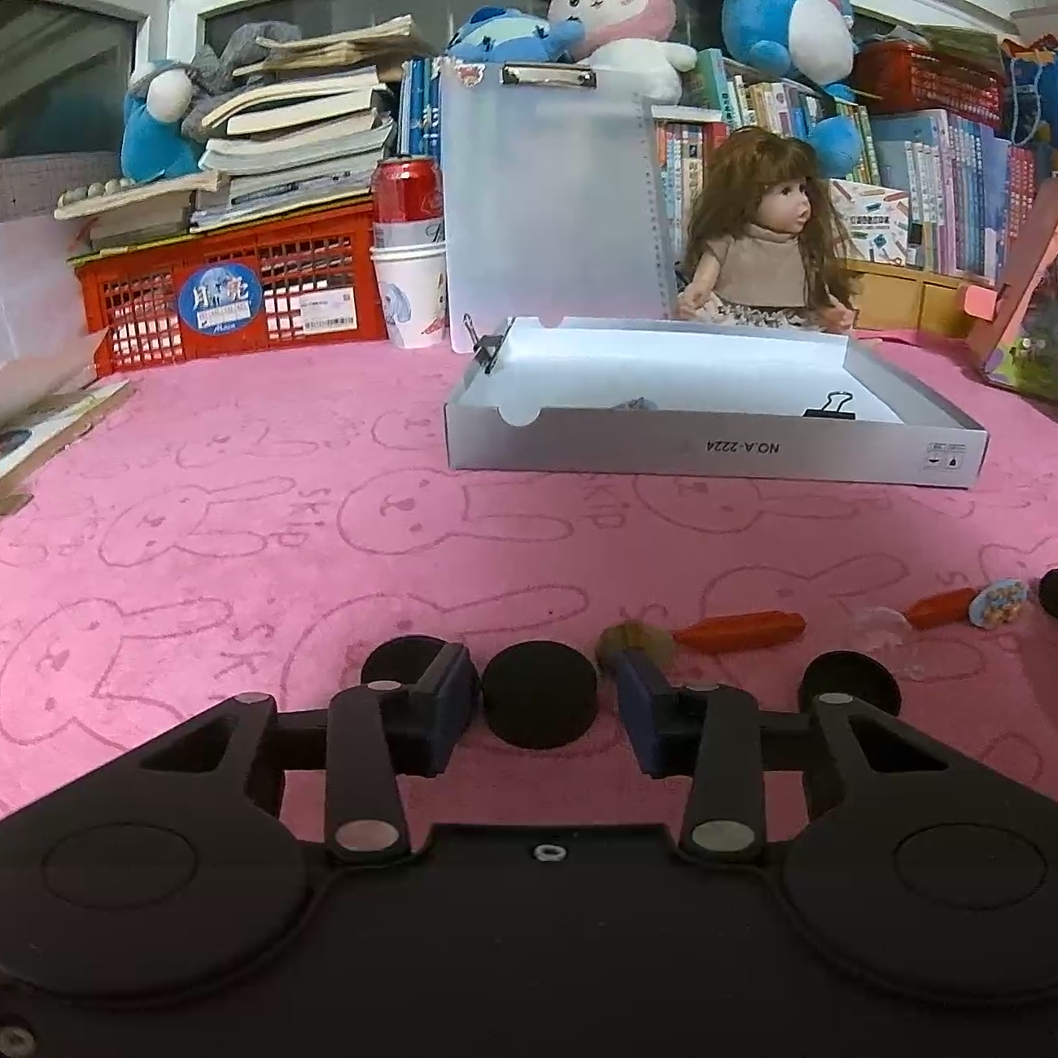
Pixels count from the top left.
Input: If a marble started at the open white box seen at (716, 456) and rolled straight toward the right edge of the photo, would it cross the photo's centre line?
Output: No.
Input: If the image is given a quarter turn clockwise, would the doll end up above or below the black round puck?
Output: Below.
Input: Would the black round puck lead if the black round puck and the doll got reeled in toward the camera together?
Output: Yes.
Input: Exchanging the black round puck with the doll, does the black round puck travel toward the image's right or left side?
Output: Right.
